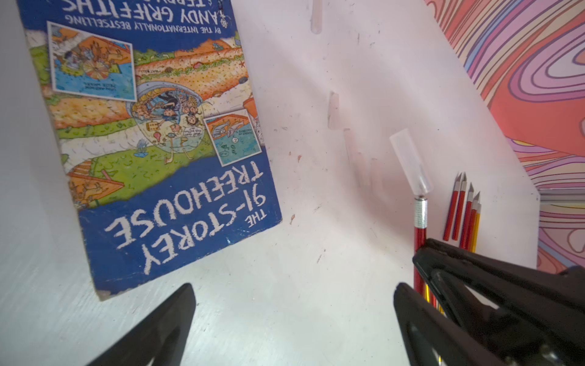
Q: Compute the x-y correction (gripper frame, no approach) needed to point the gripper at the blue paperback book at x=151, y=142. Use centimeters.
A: Go 9.6 cm left and 4.7 cm up.
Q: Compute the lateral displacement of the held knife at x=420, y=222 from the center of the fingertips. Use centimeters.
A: 9.0 cm right or so.
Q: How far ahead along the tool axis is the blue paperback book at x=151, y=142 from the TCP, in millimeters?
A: 72 mm in the pointing direction.
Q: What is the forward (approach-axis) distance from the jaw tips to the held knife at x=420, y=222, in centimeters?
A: Approx. 5.4 cm.
